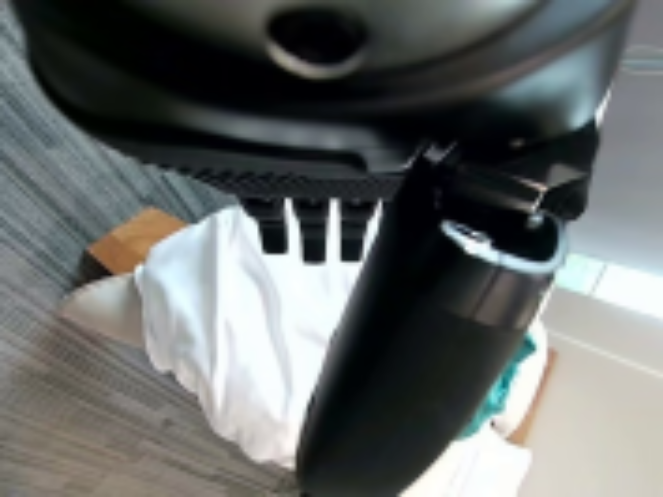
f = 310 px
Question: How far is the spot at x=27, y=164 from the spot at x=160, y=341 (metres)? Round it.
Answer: ~0.46 meters

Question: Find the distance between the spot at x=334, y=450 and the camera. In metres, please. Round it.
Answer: ~0.07 meters

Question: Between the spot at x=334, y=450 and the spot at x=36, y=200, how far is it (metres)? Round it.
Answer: ~0.77 meters

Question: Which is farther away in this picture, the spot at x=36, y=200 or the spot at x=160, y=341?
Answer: the spot at x=36, y=200

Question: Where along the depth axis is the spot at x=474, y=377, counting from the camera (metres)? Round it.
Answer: ~0.06 meters

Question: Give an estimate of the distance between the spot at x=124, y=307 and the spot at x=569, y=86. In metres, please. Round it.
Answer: ~0.54 meters

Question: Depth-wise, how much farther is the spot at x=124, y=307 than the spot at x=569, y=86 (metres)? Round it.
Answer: ~0.41 meters

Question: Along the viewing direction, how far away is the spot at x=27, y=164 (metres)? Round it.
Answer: ~0.54 meters

